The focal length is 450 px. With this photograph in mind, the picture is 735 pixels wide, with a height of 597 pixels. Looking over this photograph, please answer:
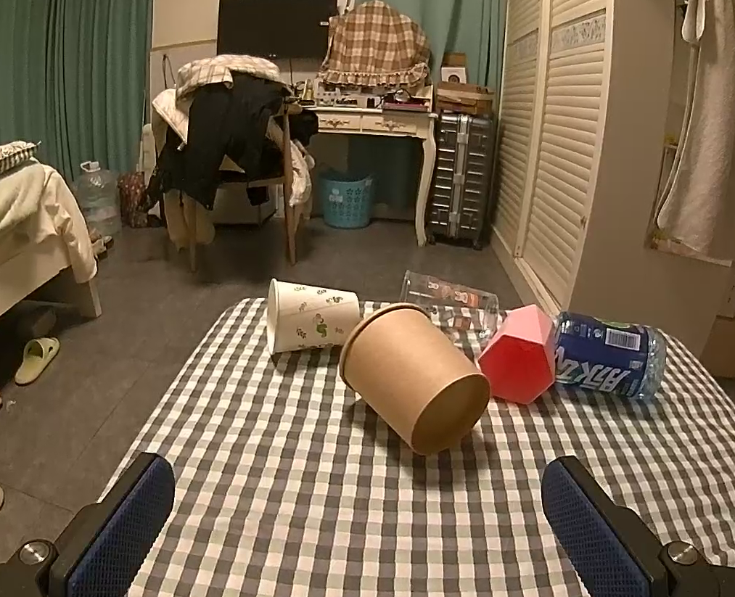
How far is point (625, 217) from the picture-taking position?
3.542 ft

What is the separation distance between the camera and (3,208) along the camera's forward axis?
86.8 cm

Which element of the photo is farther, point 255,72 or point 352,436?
point 255,72

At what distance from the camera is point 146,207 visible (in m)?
1.754

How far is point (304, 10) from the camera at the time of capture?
7.116 ft

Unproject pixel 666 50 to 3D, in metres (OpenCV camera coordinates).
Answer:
(0.806, -0.690, 0.870)

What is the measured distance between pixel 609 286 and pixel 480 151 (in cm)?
116.5

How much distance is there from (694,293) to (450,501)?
4.358ft

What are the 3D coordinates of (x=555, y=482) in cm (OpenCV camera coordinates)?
(4.8, 4.6, 10.0)

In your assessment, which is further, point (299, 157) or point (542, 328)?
point (299, 157)

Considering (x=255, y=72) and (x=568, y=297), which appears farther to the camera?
(x=255, y=72)

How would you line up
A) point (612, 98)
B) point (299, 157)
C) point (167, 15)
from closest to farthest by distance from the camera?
point (612, 98)
point (299, 157)
point (167, 15)

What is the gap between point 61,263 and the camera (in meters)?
1.207

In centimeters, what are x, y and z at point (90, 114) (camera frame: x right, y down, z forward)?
(-199.4, -138.1, 260.6)

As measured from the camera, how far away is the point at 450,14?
2.137 metres

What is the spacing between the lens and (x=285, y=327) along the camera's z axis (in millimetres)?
383

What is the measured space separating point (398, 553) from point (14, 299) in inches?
51.56

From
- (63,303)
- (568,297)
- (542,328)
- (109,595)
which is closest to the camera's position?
(109,595)

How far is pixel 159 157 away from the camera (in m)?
1.660

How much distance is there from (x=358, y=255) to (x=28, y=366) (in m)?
1.496

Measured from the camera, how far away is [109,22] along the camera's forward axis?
7.572 ft

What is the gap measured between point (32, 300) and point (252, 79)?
1.197 meters

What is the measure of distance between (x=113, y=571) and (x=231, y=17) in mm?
2857
